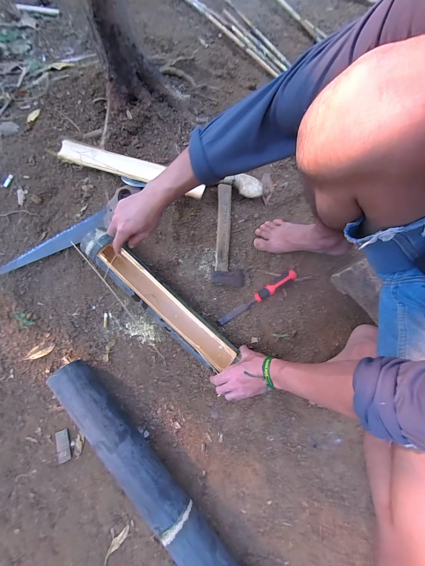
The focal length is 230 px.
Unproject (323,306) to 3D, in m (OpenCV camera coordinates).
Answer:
(0.298, 0.063, 0.626)

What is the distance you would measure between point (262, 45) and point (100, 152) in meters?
0.738

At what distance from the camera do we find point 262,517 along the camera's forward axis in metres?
0.522

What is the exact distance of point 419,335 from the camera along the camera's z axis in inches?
14.31

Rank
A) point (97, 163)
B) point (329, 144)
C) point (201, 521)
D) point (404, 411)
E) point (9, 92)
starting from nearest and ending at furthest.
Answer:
point (329, 144), point (404, 411), point (201, 521), point (97, 163), point (9, 92)

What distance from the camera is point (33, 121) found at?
26.98 inches

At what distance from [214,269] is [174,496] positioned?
0.496 metres

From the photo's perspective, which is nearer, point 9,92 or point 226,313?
point 226,313

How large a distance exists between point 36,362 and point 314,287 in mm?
741

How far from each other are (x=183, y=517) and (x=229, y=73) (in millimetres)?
1219

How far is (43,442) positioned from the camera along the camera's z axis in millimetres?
546

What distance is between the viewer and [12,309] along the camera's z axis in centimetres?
60.0

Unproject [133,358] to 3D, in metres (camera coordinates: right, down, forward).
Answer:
(-0.198, 0.190, 0.584)

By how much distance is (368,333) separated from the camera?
540 mm

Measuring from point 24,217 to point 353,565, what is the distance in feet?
3.743

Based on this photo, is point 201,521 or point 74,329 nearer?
point 201,521

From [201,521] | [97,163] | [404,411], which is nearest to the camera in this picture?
[404,411]

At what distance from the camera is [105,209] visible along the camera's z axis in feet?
1.970

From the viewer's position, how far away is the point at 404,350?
0.367m

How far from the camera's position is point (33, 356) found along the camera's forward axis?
1.880 feet

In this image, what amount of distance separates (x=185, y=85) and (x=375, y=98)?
0.728m

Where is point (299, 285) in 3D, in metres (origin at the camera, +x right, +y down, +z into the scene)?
(0.236, 0.008, 0.633)
